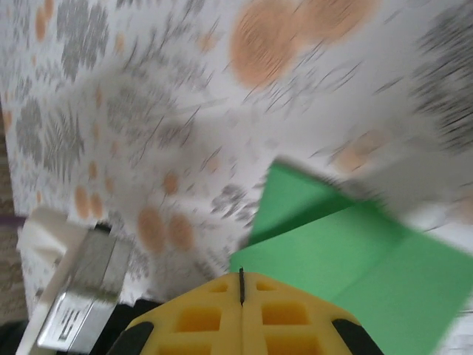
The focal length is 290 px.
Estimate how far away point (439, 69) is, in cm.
10.4
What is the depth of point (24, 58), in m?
0.430
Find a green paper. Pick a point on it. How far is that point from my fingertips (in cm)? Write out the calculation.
Where the fingertips would meet: pixel (242, 287), depth ~ 9.3 cm
Green paper: pixel (296, 200), depth ~ 15.0 cm
Forward = object depth - fingertip depth = 15.0 - 9.3 = 5.7 cm
Right of the fingertips ~ 2.9 cm
Down from the fingertips ~ -2.4 cm
Total distance = sqrt(forward**2 + right**2 + down**2) = sqrt(5.7**2 + 2.9**2 + (-2.4)**2) = 6.8 cm
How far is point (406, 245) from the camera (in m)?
0.118
